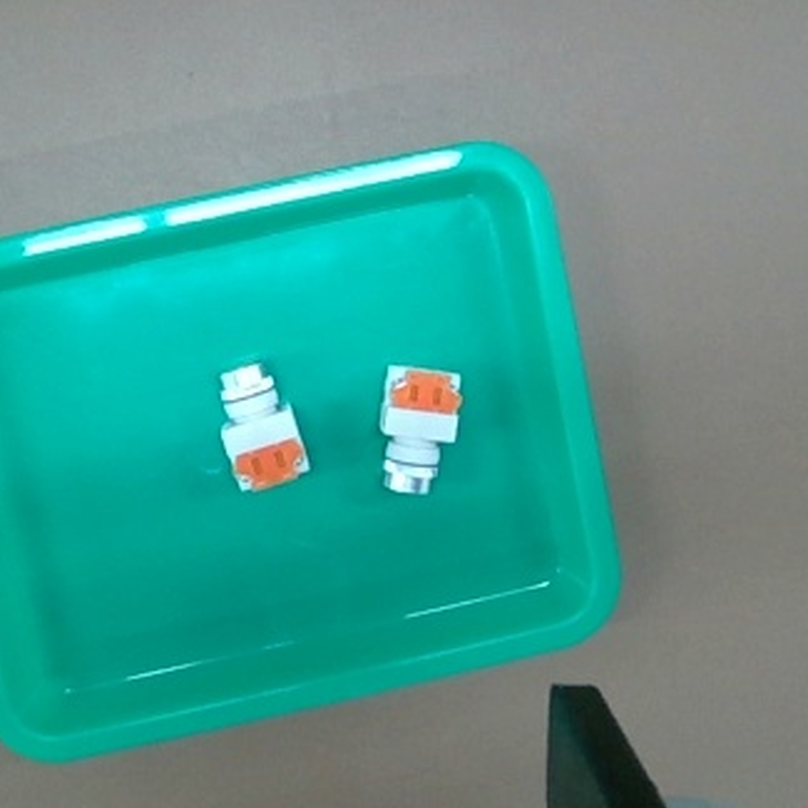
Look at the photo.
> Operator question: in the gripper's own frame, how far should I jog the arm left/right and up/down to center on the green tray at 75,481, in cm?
12.2 cm left; 4.0 cm down
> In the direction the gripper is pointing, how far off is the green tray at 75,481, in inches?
13.2 in
